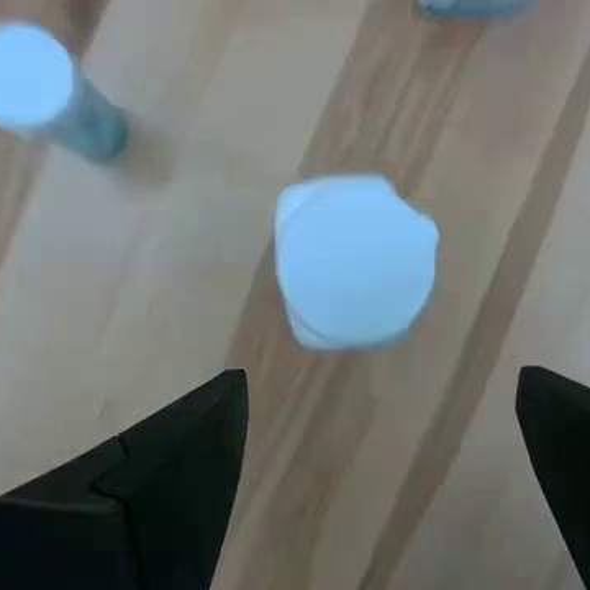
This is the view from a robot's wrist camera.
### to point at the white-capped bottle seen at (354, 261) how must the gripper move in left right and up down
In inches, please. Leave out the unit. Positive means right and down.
[-0.2, -0.8]

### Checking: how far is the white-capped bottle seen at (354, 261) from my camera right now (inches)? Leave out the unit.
5.0

